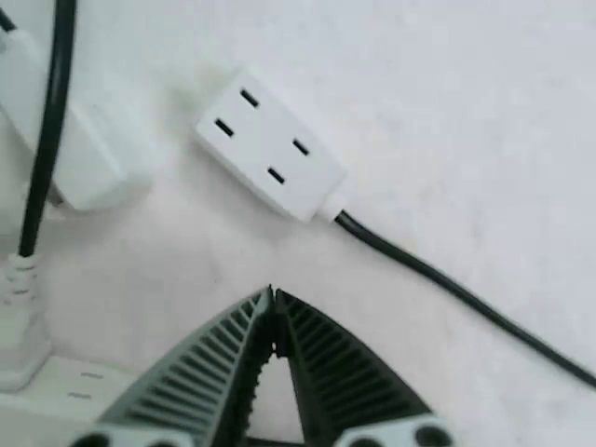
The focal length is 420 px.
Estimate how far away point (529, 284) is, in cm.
16.9
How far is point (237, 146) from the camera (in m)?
0.135
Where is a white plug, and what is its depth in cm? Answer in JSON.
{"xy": [19, 321], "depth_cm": 12.6}
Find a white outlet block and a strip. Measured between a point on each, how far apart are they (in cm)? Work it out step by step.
White outlet block: at (271, 150), depth ≈ 13.6 cm
Strip: at (65, 386), depth ≈ 13.4 cm
Offset in the image plane ≈ 10.0 cm
Depth offset = 13.6 − 13.4 = 0.2 cm
Straight-line distance = √(offset in the image plane² + depth offset²) = √(10.0² + 0.2²) = 10.0 cm
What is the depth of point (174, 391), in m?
0.085
